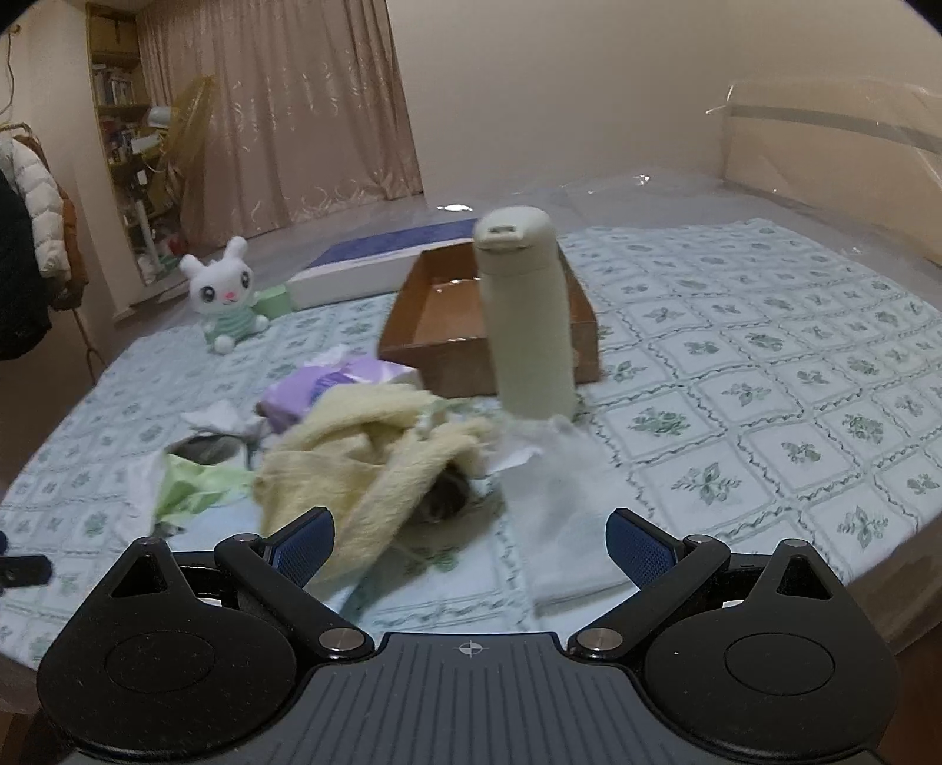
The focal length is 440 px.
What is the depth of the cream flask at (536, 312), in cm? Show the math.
Physical size ≈ 6.7 cm
Opposite edges: (484, 320), (570, 308)
Size in the image = √((570 - 484)² + (320 - 308)²) = 87 px
Depth = focal length · physical size / size in the image = 440 · 6.7 / 87 = 33.9 cm
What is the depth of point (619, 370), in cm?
42.6
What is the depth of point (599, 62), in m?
1.166
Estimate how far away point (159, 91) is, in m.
1.464
